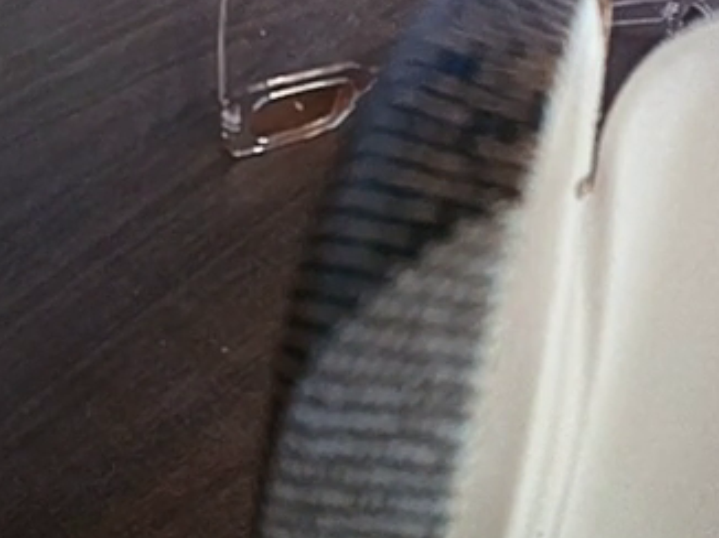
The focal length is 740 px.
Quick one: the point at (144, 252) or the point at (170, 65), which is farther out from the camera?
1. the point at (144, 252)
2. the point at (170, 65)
2
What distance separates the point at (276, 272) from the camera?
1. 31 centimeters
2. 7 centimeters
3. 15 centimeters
1
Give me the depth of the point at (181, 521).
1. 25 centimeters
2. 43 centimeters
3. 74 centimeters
1
